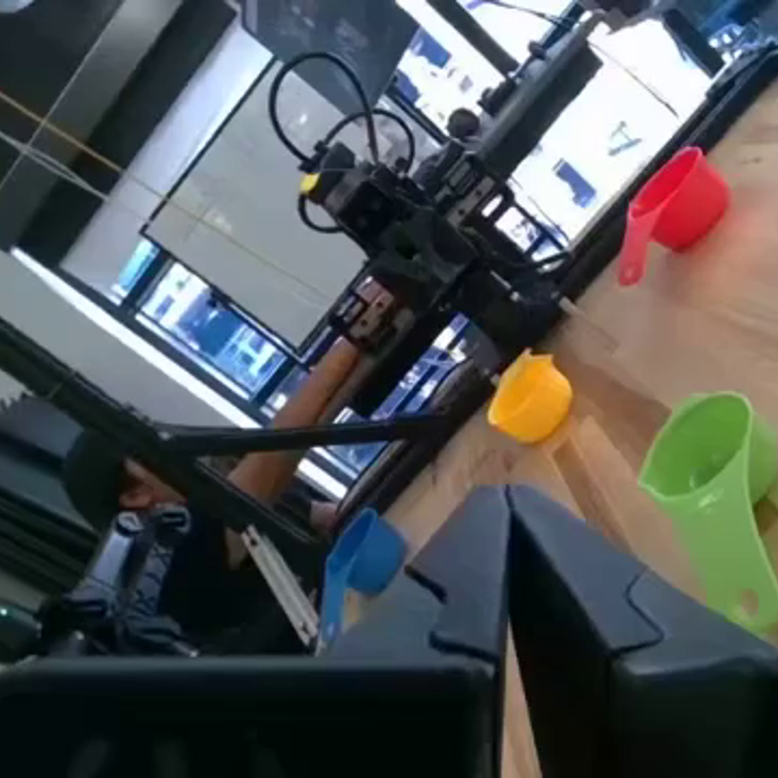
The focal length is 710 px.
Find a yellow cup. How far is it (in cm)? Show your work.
Pixel: (528, 409)
Edges: (513, 437), (552, 358)
Size in the image = sqrt((552 - 513)**2 + (437 - 358)**2) = 88 px
Physical size ~ 7.7 cm
Distance from the camera = focal length * physical size / size in the image = 710 * 7.7 / 88 = 62.1 cm
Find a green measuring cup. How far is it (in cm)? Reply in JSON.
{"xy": [701, 431], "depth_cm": 37.3}
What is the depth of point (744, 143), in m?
0.65
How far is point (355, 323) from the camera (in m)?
0.63
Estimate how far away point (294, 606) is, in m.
0.76
